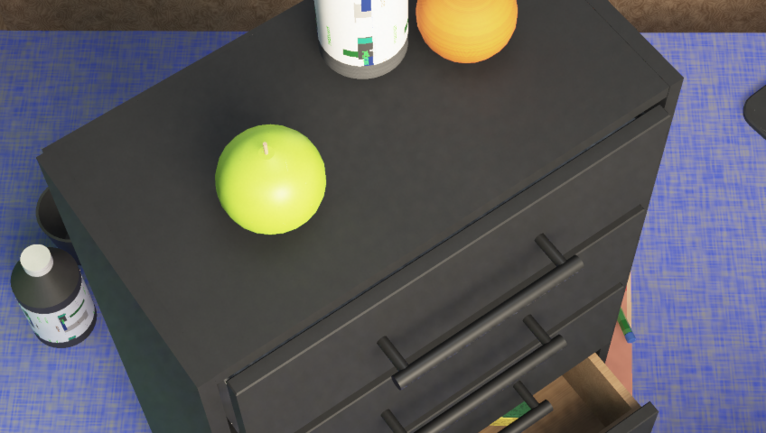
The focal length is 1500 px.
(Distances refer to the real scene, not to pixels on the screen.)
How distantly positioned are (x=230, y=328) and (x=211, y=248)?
57 mm

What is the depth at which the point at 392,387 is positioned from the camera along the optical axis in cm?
105.4

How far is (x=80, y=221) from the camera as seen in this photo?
0.941 m

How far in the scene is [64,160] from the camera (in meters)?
0.964

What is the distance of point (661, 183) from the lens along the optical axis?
1.690m

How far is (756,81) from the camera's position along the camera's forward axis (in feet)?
5.757

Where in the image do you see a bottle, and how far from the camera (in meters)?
(53, 296), 1.516 meters

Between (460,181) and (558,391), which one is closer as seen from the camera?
(460,181)

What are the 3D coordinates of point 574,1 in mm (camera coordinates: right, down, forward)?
(130, -146, 1018)

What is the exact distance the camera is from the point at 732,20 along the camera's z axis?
1992 mm

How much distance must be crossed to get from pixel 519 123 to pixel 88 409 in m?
0.764

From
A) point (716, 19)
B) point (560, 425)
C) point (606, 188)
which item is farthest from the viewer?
point (716, 19)

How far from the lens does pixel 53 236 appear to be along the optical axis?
1581 millimetres

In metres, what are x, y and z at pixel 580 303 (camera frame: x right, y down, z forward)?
(0.154, 0.068, 1.172)

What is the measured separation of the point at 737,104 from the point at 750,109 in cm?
2.1

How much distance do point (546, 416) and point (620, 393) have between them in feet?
0.347

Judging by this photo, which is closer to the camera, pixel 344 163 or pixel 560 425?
pixel 344 163

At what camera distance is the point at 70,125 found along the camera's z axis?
174.2cm
